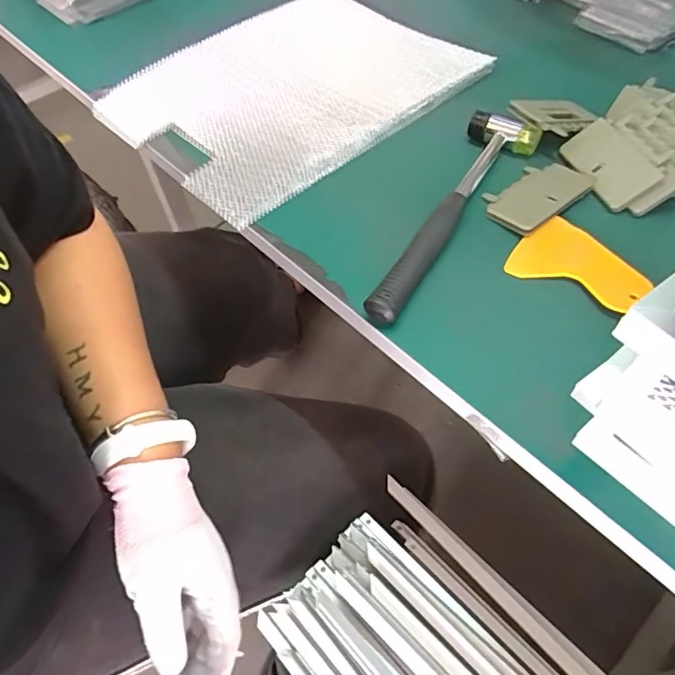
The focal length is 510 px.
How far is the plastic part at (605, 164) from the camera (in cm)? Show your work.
Edges: (582, 129), (642, 195)
True size ≈ 7.3 cm
Size in the image = sqrt((642 - 582)^2 + (195 - 129)^2) = 89 px
Depth = focal length * true size / size in the image = 510 * 7.3 / 89 = 41.8 cm
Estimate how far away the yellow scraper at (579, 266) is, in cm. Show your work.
Edges: (519, 240), (653, 288)
True size ≈ 10.3 cm
Size in the image = sqrt((653 - 519)^2 + (288 - 240)^2) = 142 px
Depth = focal length * true size / size in the image = 510 * 10.3 / 142 = 37.0 cm
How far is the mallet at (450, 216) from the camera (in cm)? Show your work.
Edges: (509, 116), (385, 327)
True size ≈ 19.4 cm
Size in the image = sqrt((509 - 385)^2 + (327 - 116)^2) = 245 px
Depth = focal length * true size / size in the image = 510 * 19.4 / 245 = 40.4 cm
